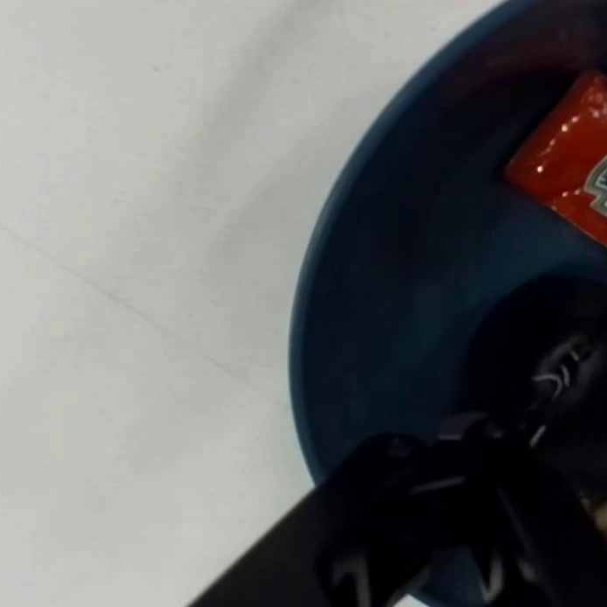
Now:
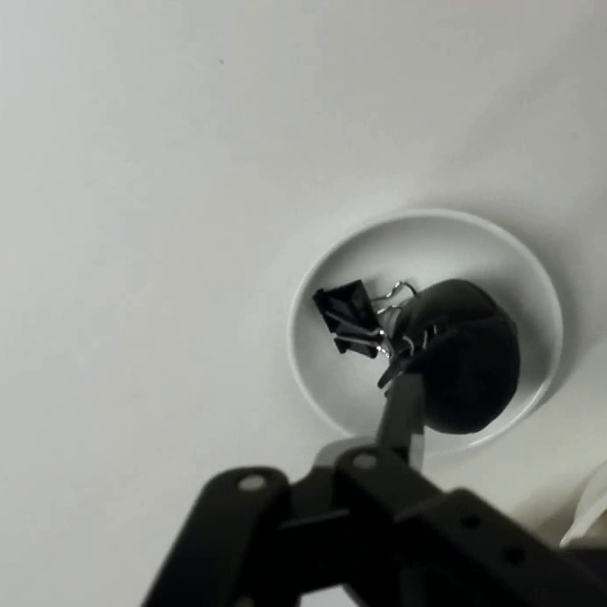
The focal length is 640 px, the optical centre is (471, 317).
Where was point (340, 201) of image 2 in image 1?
out of view
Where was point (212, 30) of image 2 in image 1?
out of view
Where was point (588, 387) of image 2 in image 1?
out of view
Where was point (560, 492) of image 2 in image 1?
out of view
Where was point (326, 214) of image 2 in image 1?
out of view
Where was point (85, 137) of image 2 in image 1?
out of view
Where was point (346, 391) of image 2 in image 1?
out of view
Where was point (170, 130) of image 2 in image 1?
out of view
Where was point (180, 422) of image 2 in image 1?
out of view
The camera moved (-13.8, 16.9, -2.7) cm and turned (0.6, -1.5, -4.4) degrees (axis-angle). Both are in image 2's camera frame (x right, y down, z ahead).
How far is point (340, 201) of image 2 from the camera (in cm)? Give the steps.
Same point in image 1: out of view, so can't triangulate
Estimated depth ≈ 27.0 cm
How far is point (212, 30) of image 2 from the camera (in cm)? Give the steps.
Same point in image 1: out of view, so can't triangulate
Estimated depth ≈ 23.8 cm
